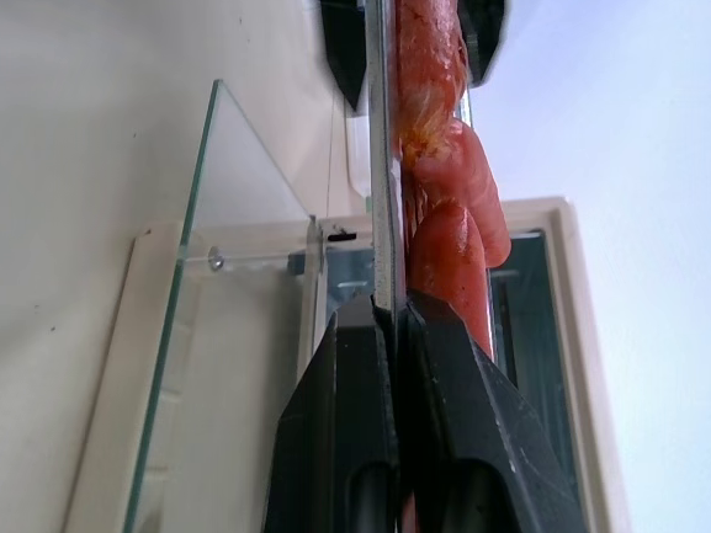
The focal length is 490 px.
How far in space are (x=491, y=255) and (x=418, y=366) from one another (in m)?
0.065

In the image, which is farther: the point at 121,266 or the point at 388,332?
the point at 121,266

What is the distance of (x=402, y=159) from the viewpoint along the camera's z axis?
10.2cm

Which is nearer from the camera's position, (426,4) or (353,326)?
(353,326)

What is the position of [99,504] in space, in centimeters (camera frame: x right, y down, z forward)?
(-8.3, 7.7, 15.5)

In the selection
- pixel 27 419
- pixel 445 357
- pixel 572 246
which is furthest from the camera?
pixel 572 246

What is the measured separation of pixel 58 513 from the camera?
14.8cm

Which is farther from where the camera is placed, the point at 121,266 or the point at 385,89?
the point at 121,266

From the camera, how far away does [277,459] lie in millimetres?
60

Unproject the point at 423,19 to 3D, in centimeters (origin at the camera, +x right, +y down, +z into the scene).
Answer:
(1.5, -5.6, 10.8)

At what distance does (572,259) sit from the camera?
0.872ft

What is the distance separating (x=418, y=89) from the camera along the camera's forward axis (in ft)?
0.335

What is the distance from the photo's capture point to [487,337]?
10.0 cm

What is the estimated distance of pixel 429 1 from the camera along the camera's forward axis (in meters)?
0.110

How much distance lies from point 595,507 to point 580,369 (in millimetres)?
64

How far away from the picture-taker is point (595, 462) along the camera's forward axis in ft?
0.749

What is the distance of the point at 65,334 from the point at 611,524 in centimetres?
23.9

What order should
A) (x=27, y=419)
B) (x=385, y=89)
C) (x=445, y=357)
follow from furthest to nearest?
1. (x=27, y=419)
2. (x=385, y=89)
3. (x=445, y=357)

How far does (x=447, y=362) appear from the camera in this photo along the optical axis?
0.066 m

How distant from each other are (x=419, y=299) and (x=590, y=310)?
0.673 ft

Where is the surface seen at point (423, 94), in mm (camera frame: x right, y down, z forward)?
(14, -36, 102)
